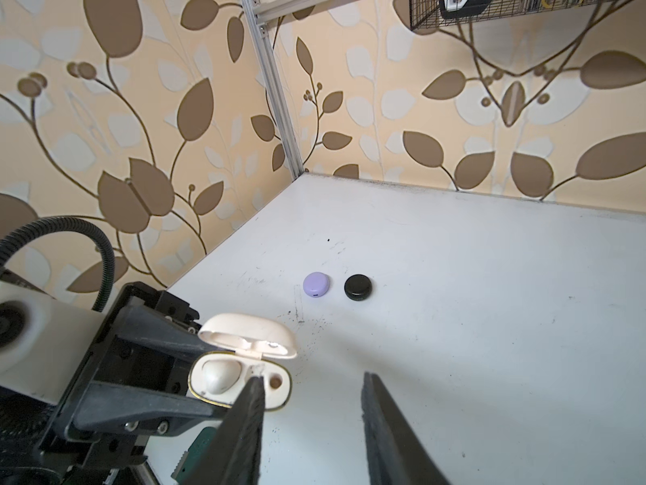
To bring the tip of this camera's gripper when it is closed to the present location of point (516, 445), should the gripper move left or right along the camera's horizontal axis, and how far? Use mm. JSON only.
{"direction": "right", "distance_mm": 208}

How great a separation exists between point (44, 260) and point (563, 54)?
96.1 cm

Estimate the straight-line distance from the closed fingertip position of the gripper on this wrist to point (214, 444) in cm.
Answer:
3.8

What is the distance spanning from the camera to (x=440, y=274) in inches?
19.11

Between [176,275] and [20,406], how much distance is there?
1.905 feet

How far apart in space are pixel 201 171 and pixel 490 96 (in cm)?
66.6

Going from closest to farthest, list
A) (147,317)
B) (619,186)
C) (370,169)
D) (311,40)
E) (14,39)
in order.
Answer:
(147,317), (14,39), (619,186), (311,40), (370,169)

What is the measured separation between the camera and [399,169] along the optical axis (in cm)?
73.5

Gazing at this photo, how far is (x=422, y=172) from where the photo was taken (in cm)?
70.5

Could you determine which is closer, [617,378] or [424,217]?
[617,378]

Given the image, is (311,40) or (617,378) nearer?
(617,378)

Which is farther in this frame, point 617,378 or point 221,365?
point 617,378

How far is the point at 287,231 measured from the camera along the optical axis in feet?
2.22

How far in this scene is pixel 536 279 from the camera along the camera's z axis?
1.444 feet

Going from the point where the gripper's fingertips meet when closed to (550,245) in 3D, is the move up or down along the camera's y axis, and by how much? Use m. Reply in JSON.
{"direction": "up", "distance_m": 0.044}

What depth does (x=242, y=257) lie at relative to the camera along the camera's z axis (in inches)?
25.34

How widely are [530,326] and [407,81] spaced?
50.0 centimetres

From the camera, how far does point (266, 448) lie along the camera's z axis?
1.132 ft

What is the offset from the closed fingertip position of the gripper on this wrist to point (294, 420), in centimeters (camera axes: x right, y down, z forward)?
(-3.3, 17.0, 26.5)

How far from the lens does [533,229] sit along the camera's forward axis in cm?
51.6

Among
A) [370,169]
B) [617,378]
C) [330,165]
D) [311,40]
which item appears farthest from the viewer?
[330,165]

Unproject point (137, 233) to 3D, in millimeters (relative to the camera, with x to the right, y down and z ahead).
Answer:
(-423, -19, 602)

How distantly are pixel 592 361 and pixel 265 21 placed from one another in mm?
891

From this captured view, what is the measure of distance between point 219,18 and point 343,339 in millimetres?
747

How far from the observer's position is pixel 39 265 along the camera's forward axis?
0.48m

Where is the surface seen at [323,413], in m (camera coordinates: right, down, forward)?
(0.000, 0.209, 0.362)

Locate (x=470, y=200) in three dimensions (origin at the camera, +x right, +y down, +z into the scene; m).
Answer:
(0.328, -0.088, 0.618)
